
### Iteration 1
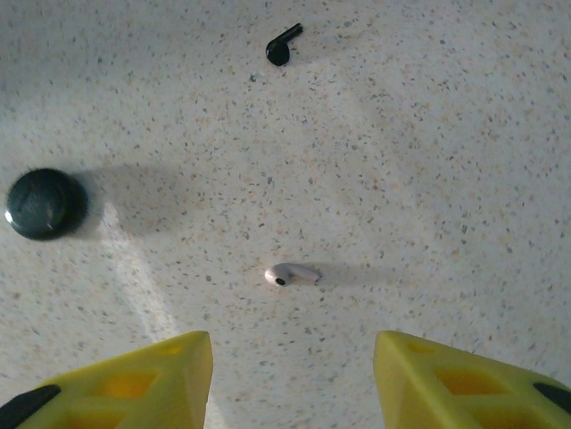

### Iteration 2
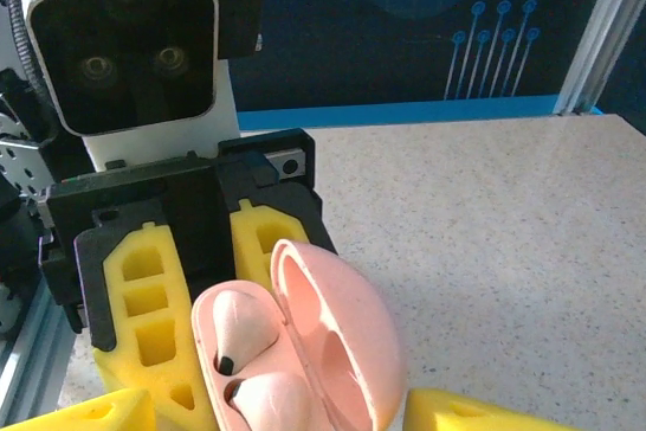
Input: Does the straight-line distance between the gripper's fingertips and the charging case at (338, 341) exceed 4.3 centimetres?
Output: no
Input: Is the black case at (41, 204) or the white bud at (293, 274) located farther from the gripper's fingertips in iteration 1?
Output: the black case
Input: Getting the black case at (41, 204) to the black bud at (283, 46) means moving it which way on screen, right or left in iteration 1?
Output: right
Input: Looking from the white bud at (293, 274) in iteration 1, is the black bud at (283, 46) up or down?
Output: up
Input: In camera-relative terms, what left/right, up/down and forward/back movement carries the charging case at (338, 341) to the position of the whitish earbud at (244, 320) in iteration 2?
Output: left 1.9 centimetres, up 0.3 centimetres, forward 0.6 centimetres
